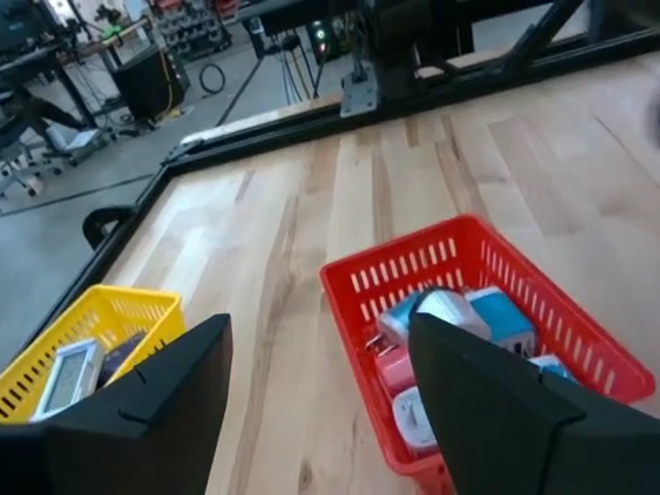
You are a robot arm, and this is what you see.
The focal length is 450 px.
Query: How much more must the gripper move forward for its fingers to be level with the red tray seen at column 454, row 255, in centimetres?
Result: 19.4 centimetres or so.
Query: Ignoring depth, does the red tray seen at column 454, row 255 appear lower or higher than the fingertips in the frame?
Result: The red tray seen at column 454, row 255 is higher in the frame.
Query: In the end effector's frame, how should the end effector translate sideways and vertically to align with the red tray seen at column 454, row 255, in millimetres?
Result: The gripper should go 108 millimetres right and 53 millimetres down.
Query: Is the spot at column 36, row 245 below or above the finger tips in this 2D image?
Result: In the 2D image, the spot at column 36, row 245 is above the finger tips.
